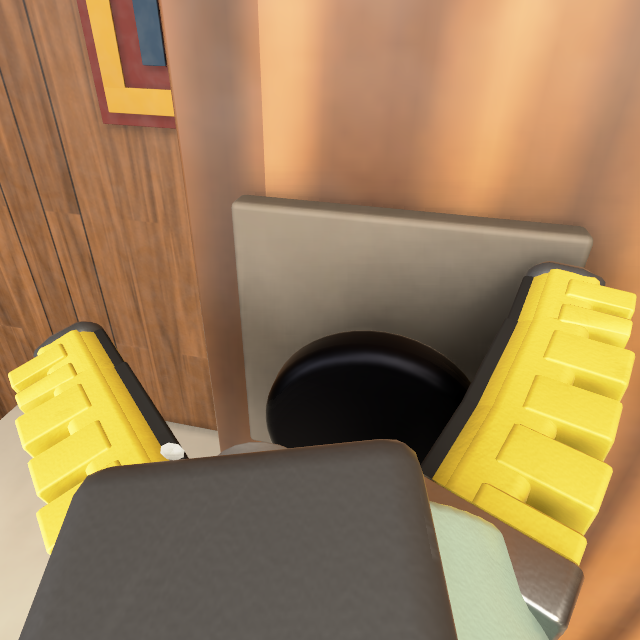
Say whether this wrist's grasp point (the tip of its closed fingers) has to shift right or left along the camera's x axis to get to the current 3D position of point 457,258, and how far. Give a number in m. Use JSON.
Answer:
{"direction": "right", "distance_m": 0.040}

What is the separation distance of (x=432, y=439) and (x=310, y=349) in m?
0.039

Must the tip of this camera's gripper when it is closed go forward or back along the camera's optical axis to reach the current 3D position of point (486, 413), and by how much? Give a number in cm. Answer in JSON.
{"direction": "back", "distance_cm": 4.5}

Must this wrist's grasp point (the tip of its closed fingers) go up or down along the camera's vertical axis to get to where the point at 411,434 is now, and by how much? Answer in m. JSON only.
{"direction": "down", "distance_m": 0.025}

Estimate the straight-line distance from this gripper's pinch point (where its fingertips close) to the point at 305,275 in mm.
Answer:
21

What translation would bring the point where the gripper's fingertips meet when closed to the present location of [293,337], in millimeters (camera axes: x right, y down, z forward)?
(-8, 2, 24)

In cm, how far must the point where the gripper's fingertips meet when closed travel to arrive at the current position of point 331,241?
2.7

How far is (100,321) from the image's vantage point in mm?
1606

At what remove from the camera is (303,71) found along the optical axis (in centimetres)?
12.1

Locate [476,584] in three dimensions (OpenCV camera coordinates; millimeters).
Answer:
(19, 32, 56)

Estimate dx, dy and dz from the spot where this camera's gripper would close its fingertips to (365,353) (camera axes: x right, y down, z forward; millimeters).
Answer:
(12, 4, -22)

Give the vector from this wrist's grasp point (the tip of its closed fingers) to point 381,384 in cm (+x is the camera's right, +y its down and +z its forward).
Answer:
(1.6, 1.2, -2.0)

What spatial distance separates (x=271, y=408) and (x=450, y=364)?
0.049m

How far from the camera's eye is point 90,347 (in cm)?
11.5

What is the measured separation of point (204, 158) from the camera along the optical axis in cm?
13.9

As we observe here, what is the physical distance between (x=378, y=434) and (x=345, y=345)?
2.7 cm

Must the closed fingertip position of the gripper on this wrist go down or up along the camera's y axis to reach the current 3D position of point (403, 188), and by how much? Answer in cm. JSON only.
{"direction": "up", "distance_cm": 4.2}

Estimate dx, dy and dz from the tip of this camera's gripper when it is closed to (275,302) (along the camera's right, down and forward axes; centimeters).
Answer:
(-1.3, -1.0, 1.9)

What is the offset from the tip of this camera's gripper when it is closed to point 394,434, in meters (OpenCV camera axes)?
(0.021, 0.026, -0.012)

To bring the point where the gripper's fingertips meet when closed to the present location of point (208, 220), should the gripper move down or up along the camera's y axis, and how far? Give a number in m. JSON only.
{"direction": "up", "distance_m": 0.037}
